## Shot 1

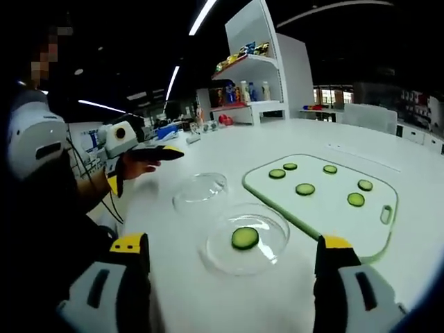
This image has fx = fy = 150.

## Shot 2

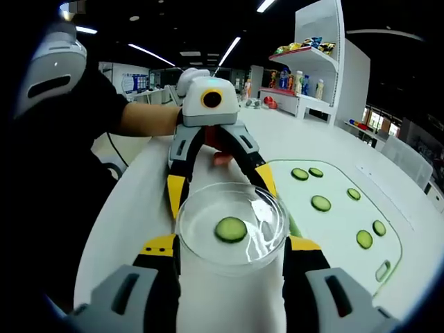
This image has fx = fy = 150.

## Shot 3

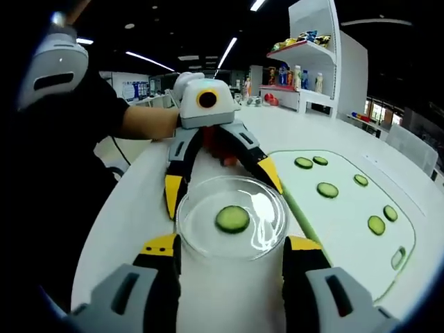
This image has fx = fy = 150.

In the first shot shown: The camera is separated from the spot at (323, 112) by two thousand thirty-five millimetres.
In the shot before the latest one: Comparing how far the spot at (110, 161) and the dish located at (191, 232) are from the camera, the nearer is the dish located at (191, 232).
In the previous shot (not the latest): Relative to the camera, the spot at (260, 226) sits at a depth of one hundred twenty-seven millimetres.
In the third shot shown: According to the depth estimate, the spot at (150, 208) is one hundred fifty millimetres from the camera.
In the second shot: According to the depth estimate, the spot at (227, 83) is one hundred sixty-four millimetres from the camera.
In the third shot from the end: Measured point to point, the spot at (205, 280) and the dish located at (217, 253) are thirty-seven millimetres apart.
